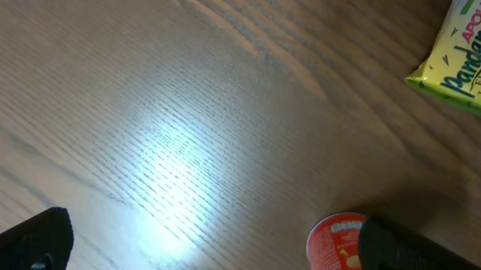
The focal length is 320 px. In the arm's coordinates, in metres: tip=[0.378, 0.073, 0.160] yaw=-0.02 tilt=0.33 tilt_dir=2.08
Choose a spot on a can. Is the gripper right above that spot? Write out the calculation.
Can: at (333, 235)
Spot straight below the gripper: (247, 121)
Error right in the picture ≈ 0.071 m
Error up in the picture ≈ -0.080 m
Picture right, in the arm's axes = (cos(yaw), sin(yaw)) = (cos(-0.02), sin(-0.02)) = (1.000, -0.020)
Picture up, in the arm's axes = (-sin(yaw), cos(yaw)) = (0.020, 1.000)
Move = error right * picture right + error up * picture up = 0.071 * (1.000, -0.020) + (-0.080) * (0.020, 1.000) = (0.069, -0.081) m
New position = tip + move = (0.378, 0.073) + (0.069, -0.081) = (0.447, -0.008) m
Distance to move = sqrt(0.069^2 + (-0.081)^2) = 0.106 m
Lined up (within 0.02 m)? 0.106 >= 0.02, so no
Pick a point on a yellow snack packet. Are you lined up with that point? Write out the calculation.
Yellow snack packet: at (456, 75)
Spot straight below the gripper: (247, 121)
Error right in the picture ≈ 0.139 m
Error up in the picture ≈ 0.043 m
Picture right, in the arm's axes = (cos(yaw), sin(yaw)) = (cos(-0.02), sin(-0.02)) = (1.000, -0.020)
Picture up, in the arm's axes = (-sin(yaw), cos(yaw)) = (0.020, 1.000)
Move = error right * picture right + error up * picture up = 0.139 * (1.000, -0.020) + 0.043 * (0.020, 1.000) = (0.140, 0.040) m
New position = tip + move = (0.378, 0.073) + (0.140, 0.040) = (0.518, 0.113) m
Distance to move = sqrt(0.140^2 + 0.040^2) = 0.146 m
Lined up (within 0.02 m)? 0.146 >= 0.02, so no
